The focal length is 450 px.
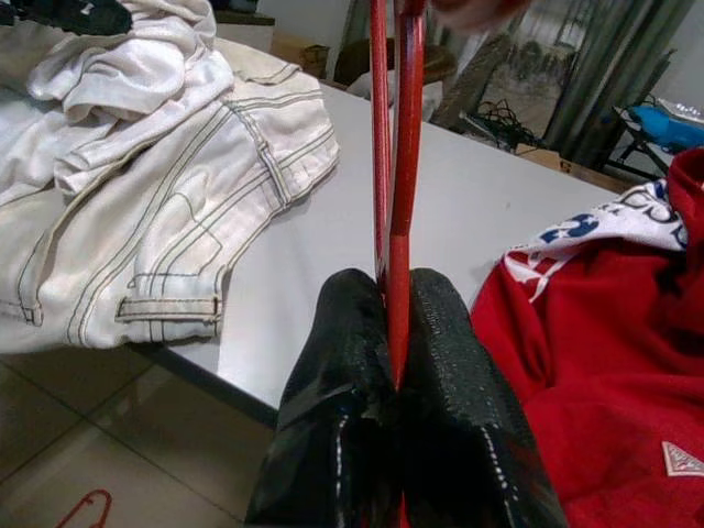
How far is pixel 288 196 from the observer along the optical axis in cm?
38.2

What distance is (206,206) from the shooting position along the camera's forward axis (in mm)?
308

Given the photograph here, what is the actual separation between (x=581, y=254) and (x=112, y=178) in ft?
1.121

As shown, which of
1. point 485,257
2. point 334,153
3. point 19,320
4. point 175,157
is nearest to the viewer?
point 19,320

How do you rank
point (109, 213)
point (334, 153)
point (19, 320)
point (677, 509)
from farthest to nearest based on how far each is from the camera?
1. point (334, 153)
2. point (109, 213)
3. point (19, 320)
4. point (677, 509)

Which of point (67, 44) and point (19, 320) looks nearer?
point (19, 320)

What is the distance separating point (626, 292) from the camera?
303mm

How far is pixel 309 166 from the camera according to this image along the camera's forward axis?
17.12 inches

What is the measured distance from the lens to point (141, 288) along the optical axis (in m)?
0.222

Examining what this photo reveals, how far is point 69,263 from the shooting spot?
0.233 metres

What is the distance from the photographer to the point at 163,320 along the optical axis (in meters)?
0.219

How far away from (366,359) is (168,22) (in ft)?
1.195

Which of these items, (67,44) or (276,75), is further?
(276,75)

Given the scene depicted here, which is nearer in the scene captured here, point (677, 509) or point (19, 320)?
point (677, 509)

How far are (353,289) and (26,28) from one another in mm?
328

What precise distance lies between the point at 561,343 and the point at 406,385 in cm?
25.7

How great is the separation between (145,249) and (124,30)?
16.3cm

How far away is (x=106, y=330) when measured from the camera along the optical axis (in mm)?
216

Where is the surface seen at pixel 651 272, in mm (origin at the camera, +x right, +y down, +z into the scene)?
(208, 8, 311)

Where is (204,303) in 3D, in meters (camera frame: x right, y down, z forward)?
(-0.073, 0.021, 0.226)

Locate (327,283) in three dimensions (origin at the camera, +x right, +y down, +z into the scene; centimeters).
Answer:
(-0.4, 0.4, 8.5)

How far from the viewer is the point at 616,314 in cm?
29.7

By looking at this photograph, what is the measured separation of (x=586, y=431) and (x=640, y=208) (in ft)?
0.714
